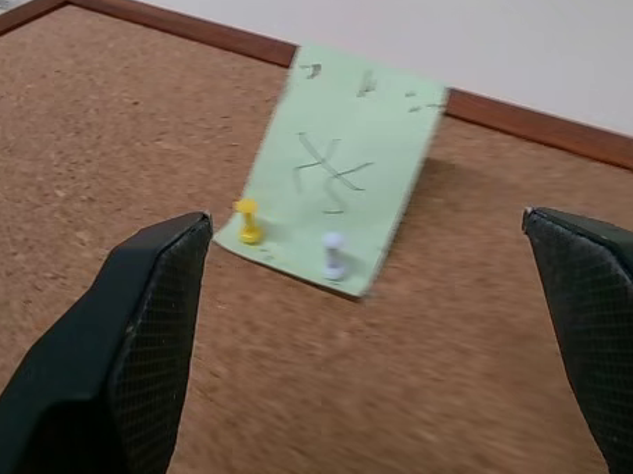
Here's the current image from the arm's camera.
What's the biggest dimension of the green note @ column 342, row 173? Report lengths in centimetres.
7.1 cm
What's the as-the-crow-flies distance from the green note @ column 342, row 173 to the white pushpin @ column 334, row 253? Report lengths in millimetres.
26 mm
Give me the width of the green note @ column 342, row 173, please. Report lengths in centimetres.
5.0 cm
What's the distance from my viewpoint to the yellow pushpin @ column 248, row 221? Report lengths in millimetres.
164 mm
